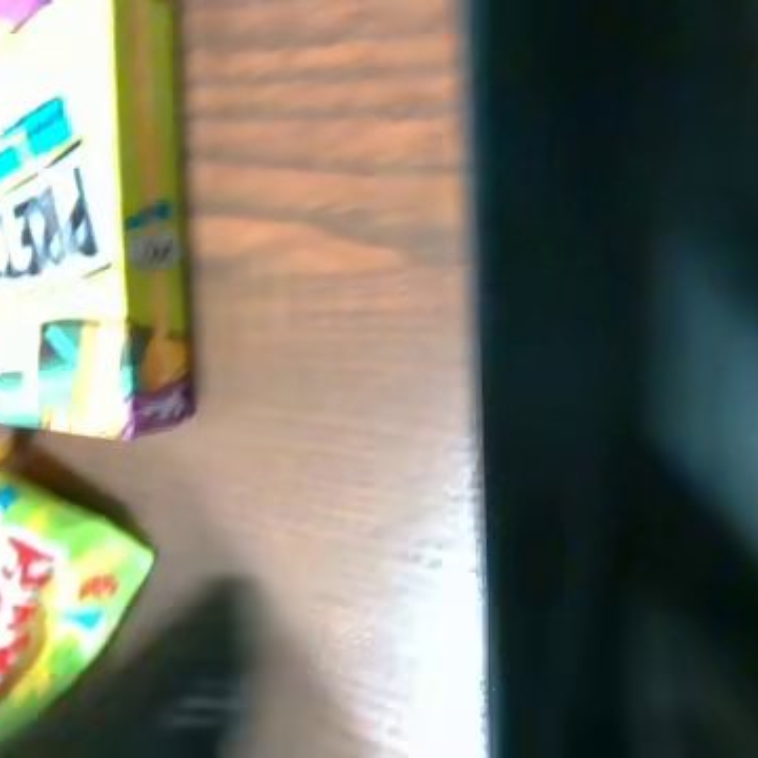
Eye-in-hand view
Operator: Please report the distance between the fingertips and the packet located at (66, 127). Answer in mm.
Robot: 182 millimeters
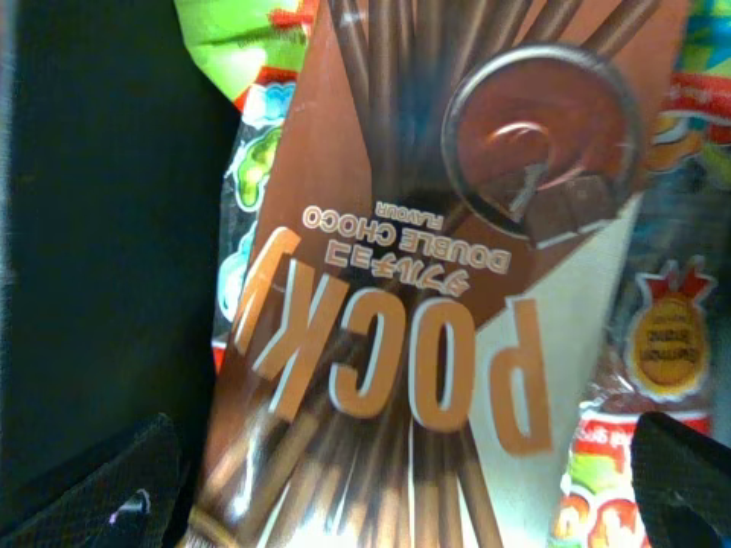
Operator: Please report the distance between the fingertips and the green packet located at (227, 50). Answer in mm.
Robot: 102 millimeters
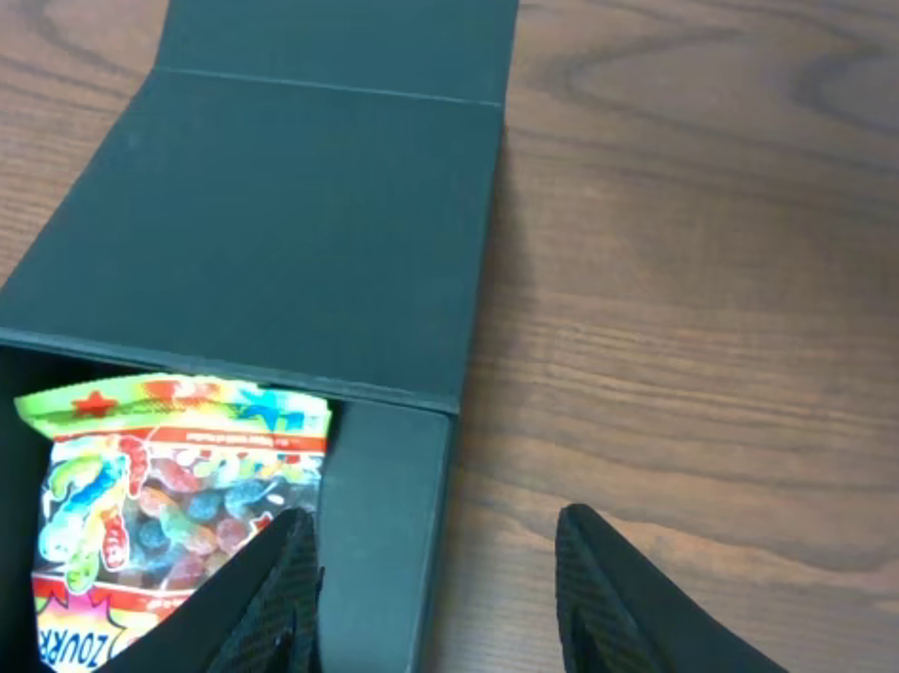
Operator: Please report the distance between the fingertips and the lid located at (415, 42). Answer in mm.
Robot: 313 millimeters
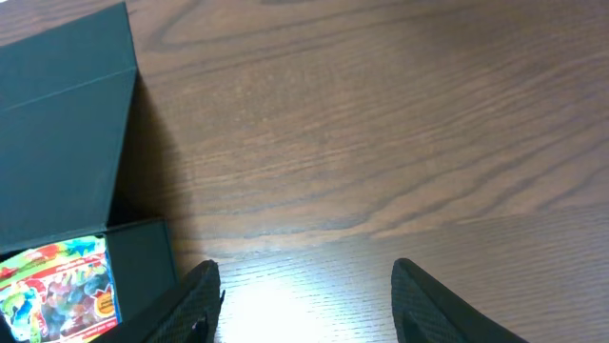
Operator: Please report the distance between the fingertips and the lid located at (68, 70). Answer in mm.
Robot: 400 millimeters
